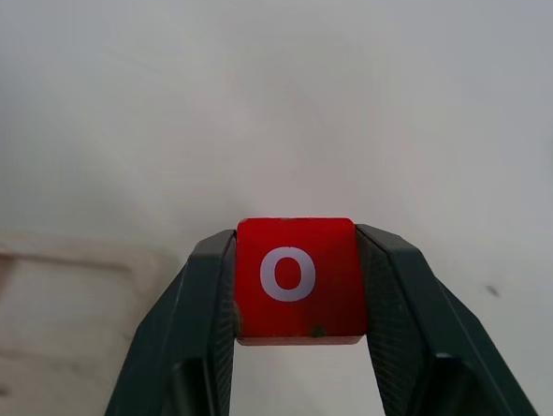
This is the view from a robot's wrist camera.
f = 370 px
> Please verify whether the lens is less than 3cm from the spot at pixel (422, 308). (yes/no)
No.
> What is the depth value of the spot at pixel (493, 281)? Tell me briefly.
Close to 14.3cm.
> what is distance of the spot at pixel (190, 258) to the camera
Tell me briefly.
Its depth is about 7.8cm.
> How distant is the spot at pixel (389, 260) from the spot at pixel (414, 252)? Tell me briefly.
Around 0.6cm.
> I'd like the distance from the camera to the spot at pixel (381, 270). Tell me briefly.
The spot at pixel (381, 270) sits about 7.8cm away.
